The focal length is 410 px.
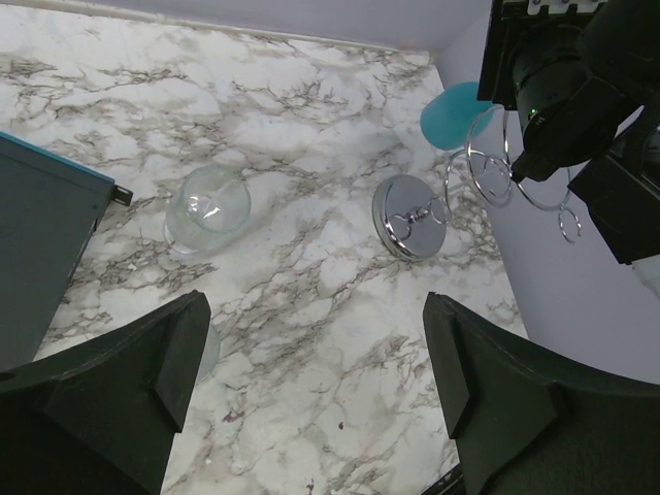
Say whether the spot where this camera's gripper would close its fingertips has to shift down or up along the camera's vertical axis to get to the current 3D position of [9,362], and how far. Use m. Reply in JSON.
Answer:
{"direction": "down", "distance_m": 0.071}

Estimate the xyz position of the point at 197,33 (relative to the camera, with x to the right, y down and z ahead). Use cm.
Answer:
(-18.4, -29.7, 54.3)

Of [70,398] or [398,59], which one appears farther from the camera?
[398,59]

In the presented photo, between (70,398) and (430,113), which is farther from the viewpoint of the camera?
(430,113)

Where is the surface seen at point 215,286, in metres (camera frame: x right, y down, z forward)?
(-0.140, 0.040, 0.477)

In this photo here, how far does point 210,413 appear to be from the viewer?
44.2 cm

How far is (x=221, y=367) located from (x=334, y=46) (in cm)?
54.1

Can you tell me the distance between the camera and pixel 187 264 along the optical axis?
466 millimetres

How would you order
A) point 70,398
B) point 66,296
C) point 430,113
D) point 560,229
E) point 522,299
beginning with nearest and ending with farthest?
point 70,398 < point 66,296 < point 430,113 < point 560,229 < point 522,299

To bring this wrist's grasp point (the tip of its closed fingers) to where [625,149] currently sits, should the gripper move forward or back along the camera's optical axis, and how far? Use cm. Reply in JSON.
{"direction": "forward", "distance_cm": 9.5}

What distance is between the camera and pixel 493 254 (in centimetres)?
78.2

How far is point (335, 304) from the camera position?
561 millimetres

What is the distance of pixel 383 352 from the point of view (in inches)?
23.10

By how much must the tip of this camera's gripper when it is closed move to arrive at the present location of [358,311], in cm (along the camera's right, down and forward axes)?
(4.2, 6.6, 43.0)

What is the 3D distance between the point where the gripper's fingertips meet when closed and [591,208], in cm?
21.6

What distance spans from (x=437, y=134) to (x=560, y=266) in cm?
38.8

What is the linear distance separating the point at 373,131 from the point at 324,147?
0.115 metres

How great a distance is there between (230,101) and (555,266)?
2.048 ft

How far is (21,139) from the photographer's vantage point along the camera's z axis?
367mm

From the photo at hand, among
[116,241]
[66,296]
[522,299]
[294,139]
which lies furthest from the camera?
[522,299]

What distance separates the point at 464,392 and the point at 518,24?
323 mm

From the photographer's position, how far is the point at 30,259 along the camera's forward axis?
0.350 m

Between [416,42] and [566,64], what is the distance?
57.7 centimetres

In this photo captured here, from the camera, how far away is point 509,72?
1.130 ft

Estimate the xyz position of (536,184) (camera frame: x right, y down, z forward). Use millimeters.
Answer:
(372, -125, 735)

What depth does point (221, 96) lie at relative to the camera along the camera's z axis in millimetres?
540
